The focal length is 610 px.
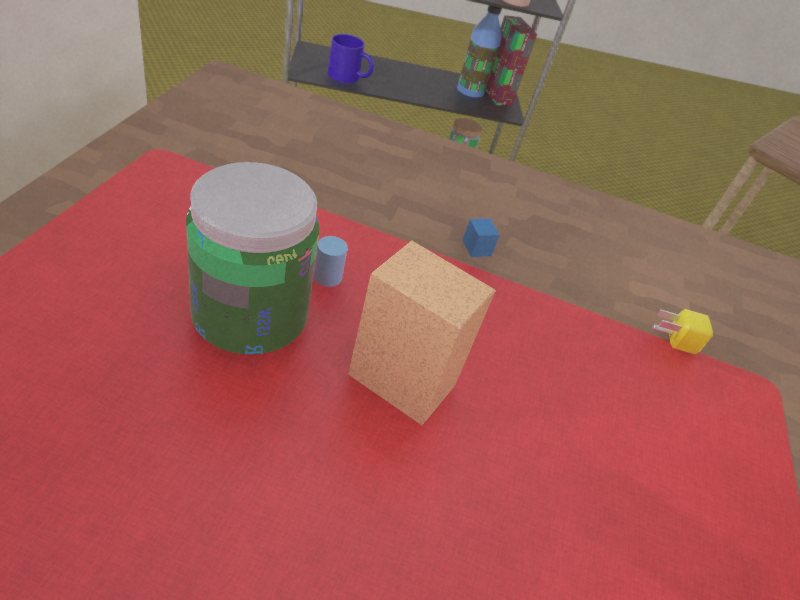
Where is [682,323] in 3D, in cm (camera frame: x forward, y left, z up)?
(49.6, -22.8, -1.9)

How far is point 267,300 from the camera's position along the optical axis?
37.8 centimetres

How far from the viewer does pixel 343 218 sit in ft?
1.781

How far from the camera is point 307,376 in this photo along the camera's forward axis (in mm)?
414

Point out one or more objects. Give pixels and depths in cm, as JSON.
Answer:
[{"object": "block", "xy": [480, 237], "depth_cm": 52.6}, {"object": "charger", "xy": [686, 330], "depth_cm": 49.0}]

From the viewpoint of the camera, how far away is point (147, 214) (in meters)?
0.496

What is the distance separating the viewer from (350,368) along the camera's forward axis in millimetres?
415

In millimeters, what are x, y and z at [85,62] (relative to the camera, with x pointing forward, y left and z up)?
(656, 335, 253)

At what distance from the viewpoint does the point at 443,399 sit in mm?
421

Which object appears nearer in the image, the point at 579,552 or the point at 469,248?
the point at 579,552

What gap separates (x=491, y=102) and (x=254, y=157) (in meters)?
1.002

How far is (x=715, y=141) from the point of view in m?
2.753

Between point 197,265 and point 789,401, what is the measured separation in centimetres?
46.1

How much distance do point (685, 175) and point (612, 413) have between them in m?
2.318

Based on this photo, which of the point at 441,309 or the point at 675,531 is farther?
the point at 675,531

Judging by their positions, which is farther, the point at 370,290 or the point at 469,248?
the point at 469,248

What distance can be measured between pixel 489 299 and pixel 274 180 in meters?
0.152

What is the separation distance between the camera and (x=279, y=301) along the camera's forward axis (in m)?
0.383
